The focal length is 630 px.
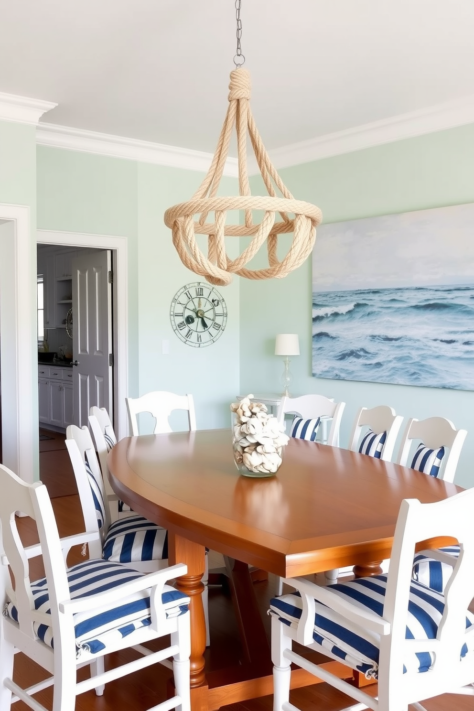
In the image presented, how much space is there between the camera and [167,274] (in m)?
5.67

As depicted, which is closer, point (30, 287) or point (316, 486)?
point (316, 486)

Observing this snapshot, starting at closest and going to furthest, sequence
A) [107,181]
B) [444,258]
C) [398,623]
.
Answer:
[398,623]
[444,258]
[107,181]

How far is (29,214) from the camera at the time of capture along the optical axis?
4.50 m

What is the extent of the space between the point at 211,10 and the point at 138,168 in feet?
8.07

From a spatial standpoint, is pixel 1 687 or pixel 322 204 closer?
pixel 1 687

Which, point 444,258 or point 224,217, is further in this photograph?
point 444,258

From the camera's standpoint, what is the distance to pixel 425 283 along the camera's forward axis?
4496mm

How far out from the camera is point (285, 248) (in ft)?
18.8

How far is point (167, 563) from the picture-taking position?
243cm

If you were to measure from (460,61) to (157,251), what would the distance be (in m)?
2.88

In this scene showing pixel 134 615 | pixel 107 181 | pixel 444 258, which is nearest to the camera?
pixel 134 615

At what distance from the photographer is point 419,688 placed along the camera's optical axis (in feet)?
5.31

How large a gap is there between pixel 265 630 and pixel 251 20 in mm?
2932

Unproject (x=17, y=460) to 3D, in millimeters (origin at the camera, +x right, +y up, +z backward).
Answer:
(-1573, -755, -4520)

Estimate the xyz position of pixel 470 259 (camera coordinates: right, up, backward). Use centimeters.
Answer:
(157, 64, -423)

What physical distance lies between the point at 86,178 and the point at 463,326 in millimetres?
3161

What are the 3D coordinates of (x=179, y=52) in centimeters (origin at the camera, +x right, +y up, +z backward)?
(-32, 172, -357)

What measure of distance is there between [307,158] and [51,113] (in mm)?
2103

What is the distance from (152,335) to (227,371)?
902mm

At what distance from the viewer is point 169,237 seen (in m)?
5.64

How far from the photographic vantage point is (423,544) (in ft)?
5.73

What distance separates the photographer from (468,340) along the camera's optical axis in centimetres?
427
